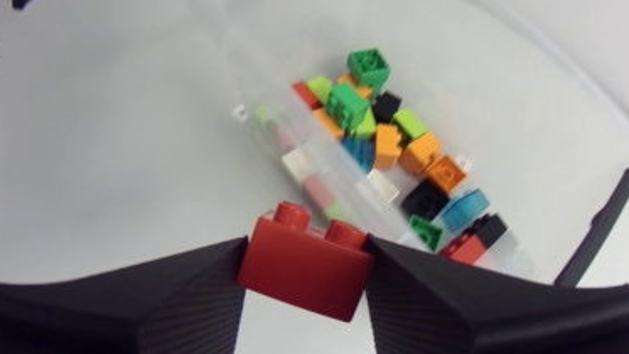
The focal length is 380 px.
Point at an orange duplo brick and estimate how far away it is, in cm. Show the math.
Location: (420, 150)
Edges: (405, 168), (436, 138)
Size in the image = sqrt((436 - 405)^2 + (168 - 138)^2) = 43 px
Physical size: about 4.1 cm
Depth = focal length * physical size / size in the image = 380 * 4.1 / 43 = 36.2 cm
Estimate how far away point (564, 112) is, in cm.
23.0
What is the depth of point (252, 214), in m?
0.336
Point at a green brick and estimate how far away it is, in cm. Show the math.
Location: (368, 66)
Edges: (357, 51), (381, 87)
Size in the image = sqrt((381 - 357)^2 + (87 - 51)^2) = 43 px
Physical size: about 4.4 cm
Depth = focal length * physical size / size in the image = 380 * 4.4 / 43 = 38.9 cm
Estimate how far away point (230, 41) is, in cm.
20.9
